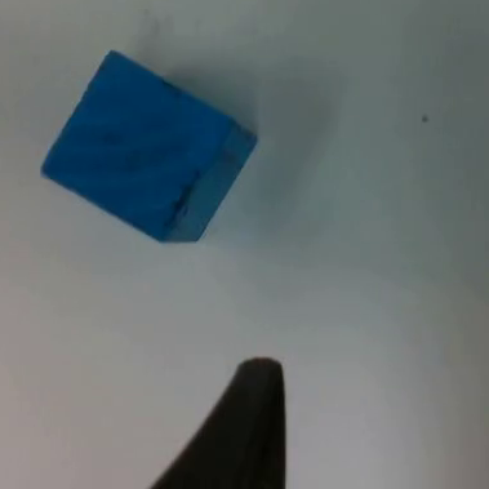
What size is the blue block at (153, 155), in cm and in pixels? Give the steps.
True size ≈ 6.4 cm
Endpoints: (73, 109), (224, 196)
Size in the image = √((224 − 73)² + (196 − 109)²) = 174 px
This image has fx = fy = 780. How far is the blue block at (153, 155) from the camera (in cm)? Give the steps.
Distance = focal length × true size / size in the image = 780 × 6.4 / 174 = 28.7 cm
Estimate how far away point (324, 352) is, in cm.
30.1
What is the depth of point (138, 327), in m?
0.308
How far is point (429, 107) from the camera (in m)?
0.304
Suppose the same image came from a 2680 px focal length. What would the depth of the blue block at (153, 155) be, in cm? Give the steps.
Distance = focal length × true size / size in the image = 2680 × 6.4 / 174 = 98.6 cm
